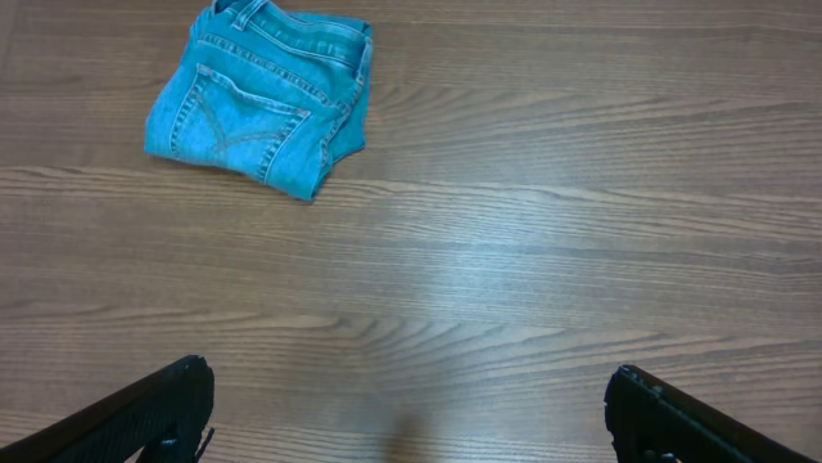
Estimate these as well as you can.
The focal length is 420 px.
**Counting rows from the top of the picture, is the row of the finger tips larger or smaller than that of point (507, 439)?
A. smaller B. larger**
A

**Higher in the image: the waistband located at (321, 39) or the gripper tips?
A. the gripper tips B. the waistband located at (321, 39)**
B

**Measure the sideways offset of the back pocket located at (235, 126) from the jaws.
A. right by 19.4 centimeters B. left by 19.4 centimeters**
B

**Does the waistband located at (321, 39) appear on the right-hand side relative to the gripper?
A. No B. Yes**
A

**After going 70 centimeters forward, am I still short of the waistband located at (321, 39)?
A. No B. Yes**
A

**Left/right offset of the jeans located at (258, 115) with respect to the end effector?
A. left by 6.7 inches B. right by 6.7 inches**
A

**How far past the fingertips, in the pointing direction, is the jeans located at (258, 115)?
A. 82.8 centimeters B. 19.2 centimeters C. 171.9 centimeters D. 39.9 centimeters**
D

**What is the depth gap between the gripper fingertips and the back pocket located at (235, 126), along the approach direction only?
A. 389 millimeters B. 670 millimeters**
A

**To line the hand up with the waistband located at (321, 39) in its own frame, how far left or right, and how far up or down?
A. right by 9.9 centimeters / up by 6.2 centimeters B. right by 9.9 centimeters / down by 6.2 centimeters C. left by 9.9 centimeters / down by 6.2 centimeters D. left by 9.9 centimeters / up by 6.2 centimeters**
D

